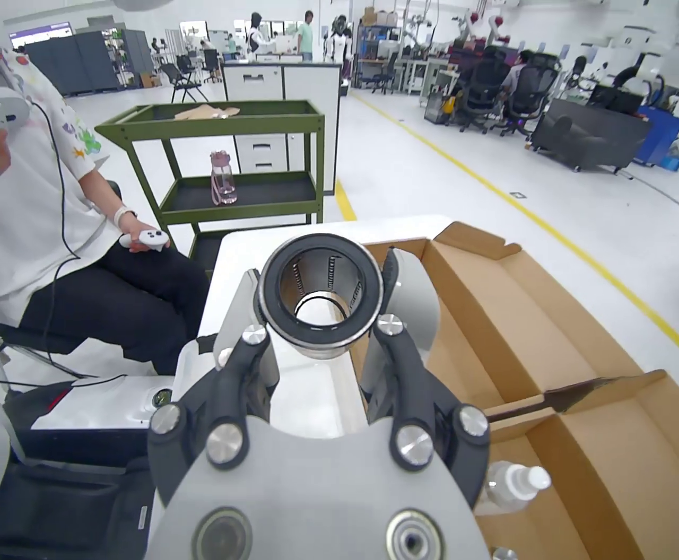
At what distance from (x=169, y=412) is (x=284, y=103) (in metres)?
1.211

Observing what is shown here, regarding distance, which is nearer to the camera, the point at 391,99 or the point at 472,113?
the point at 472,113

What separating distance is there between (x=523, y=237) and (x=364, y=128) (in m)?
2.505

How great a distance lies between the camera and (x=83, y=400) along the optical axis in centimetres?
55.4

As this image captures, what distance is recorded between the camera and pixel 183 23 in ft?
13.712

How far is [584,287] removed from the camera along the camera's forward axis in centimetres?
121.1

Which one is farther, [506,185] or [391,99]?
[391,99]

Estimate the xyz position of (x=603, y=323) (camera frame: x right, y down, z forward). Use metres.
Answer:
(1.230, 0.247, 1.047)

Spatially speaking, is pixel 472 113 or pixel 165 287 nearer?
pixel 165 287

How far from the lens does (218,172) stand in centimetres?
102.0

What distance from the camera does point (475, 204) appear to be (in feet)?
5.983

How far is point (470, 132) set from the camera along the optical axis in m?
3.195

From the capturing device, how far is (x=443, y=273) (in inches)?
17.94

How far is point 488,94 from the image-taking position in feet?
9.740

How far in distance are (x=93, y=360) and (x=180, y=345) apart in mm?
577

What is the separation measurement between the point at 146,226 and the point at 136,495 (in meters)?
0.630

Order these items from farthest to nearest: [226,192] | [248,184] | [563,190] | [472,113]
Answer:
1. [472,113]
2. [563,190]
3. [248,184]
4. [226,192]

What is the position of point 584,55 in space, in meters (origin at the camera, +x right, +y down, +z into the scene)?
(2.602, -2.190, 2.241)

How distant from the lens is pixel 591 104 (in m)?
2.076

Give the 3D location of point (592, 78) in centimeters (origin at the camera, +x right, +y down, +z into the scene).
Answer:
(255.2, -186.0, 215.4)

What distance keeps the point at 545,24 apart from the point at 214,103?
19.761 ft

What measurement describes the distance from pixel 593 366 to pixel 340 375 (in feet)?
1.309

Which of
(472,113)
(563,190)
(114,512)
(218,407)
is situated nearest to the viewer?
(218,407)
